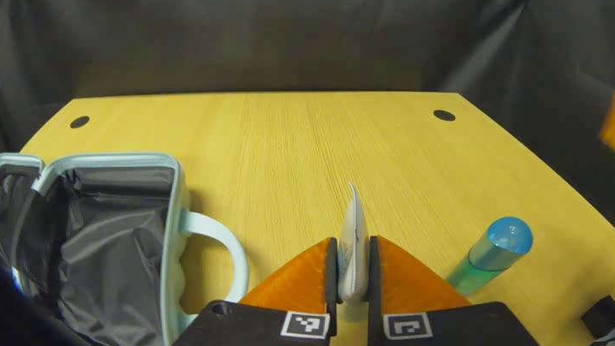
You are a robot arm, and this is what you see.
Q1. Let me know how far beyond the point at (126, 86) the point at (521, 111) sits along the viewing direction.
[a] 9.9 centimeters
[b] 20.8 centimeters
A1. a

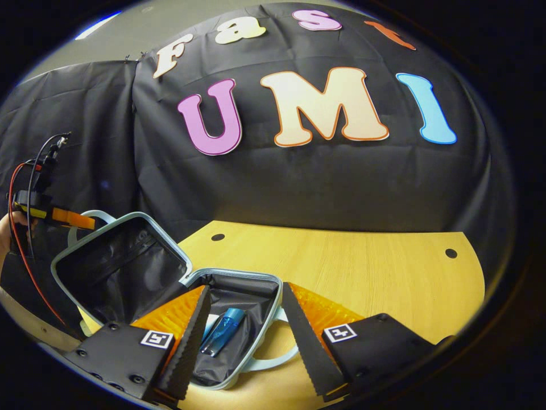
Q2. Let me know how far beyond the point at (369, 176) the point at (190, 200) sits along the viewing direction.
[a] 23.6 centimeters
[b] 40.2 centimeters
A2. a

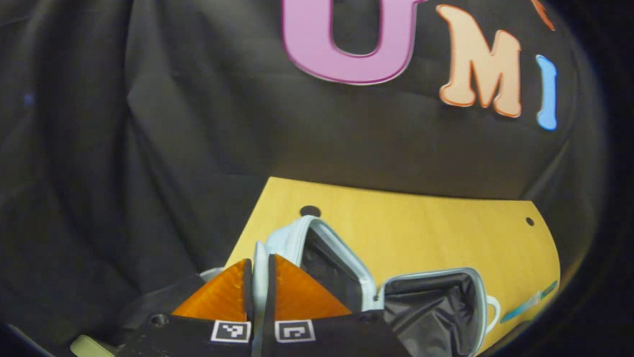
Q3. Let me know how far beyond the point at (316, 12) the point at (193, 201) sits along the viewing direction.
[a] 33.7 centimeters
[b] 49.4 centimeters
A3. a

